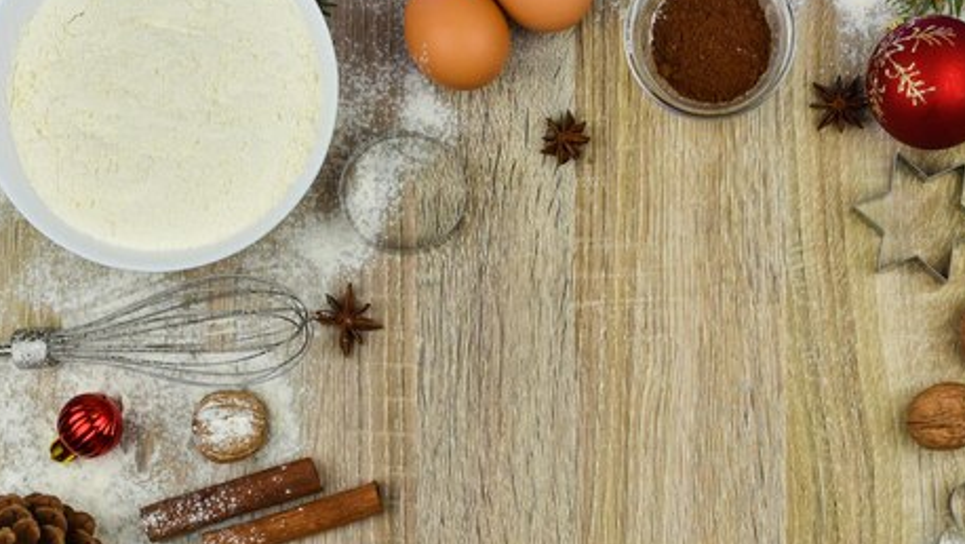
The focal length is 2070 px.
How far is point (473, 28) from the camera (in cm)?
95.1
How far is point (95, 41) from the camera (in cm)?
95.4
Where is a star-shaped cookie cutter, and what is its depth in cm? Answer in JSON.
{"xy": [955, 237], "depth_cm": 98.9}
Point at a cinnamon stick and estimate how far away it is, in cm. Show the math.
Location: (230, 500)
Edges: (144, 526), (317, 473)
Span in pixels = sqrt((317 - 144)**2 + (526 - 473)**2) = 181 px
Real span ~ 8.6 cm
Distance = focal length * real span / span in pixels = 2070 * 8.6 / 181 = 98.4 cm
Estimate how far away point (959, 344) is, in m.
0.990
